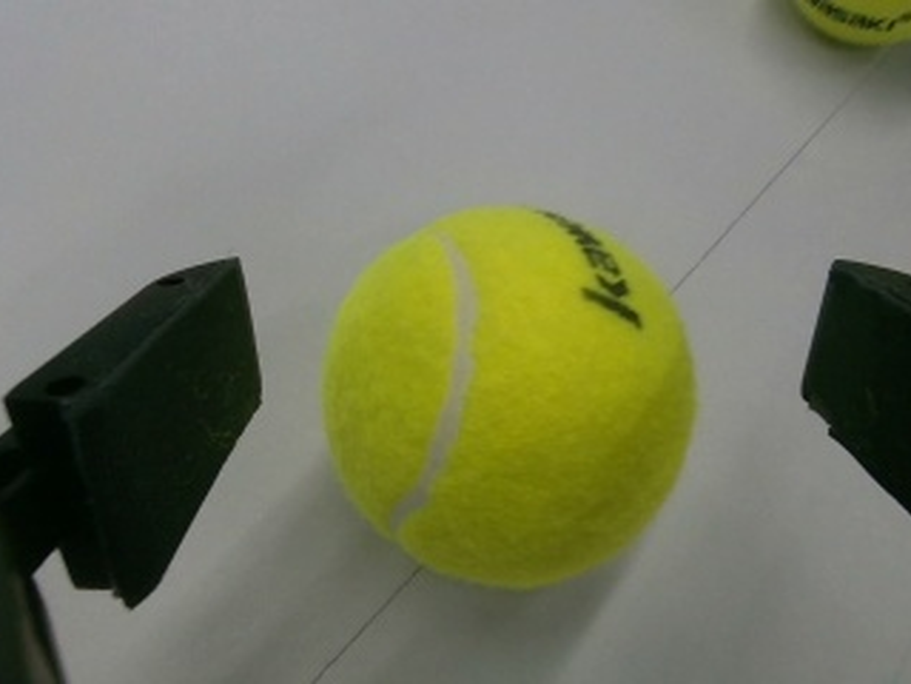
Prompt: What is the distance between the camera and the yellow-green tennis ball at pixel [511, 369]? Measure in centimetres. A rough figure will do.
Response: I'd say 8 centimetres.

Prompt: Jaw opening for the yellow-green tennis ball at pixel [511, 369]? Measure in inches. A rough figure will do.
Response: 2 inches

